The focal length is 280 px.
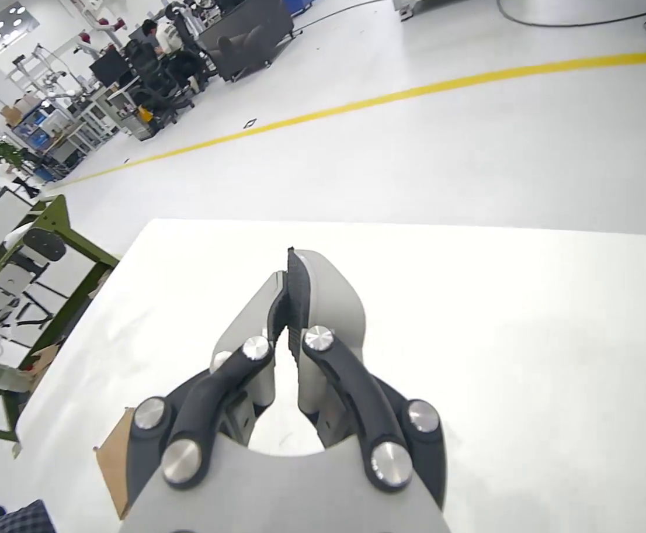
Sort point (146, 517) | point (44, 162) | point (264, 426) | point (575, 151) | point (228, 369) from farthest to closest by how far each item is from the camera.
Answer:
1. point (44, 162)
2. point (575, 151)
3. point (264, 426)
4. point (228, 369)
5. point (146, 517)

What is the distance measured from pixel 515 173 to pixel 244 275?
3.594 ft

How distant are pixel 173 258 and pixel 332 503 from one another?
0.64 metres

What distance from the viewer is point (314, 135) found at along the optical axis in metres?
1.81

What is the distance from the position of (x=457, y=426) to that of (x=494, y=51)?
2.03m

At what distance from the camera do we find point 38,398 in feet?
1.72

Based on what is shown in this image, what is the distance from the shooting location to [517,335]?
264 mm

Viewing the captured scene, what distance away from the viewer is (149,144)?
11.229ft

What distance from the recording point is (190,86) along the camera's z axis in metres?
3.64

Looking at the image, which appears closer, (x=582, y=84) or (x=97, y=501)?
(x=97, y=501)

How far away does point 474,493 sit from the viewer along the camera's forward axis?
8.48 inches

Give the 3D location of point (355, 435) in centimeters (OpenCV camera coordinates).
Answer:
(0.7, 4.0, 6.5)

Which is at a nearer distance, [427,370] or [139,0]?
[427,370]

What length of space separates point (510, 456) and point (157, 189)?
2.99 meters

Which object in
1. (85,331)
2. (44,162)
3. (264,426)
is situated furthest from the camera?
(44,162)

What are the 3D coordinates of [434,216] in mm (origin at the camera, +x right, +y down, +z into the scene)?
(418, -189, 1102)

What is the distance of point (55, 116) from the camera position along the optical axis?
383.4cm

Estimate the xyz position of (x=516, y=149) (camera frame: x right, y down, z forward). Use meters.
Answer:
(0.754, -0.456, 1.120)

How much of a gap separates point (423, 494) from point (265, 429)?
309 mm

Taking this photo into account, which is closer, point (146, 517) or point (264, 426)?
point (146, 517)

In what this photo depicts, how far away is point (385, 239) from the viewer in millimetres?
383

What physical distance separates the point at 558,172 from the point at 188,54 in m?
4.13

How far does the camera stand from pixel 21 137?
368.8 cm
